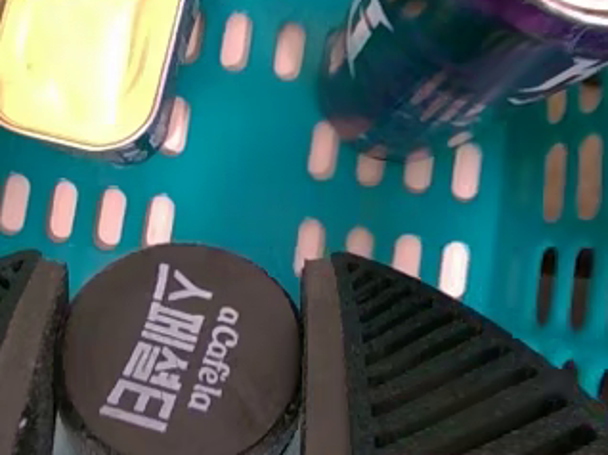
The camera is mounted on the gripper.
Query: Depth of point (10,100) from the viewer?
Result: Point (10,100) has a depth from the camera of 218 millimeters.
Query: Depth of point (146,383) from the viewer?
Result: Point (146,383) has a depth from the camera of 107 millimeters.
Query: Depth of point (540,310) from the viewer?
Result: Point (540,310) has a depth from the camera of 255 millimeters.
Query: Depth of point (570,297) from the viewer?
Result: Point (570,297) has a depth from the camera of 236 millimeters.
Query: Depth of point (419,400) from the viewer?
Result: Point (419,400) has a depth from the camera of 93 millimeters.
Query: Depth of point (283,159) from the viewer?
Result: Point (283,159) has a depth from the camera of 279 millimeters.
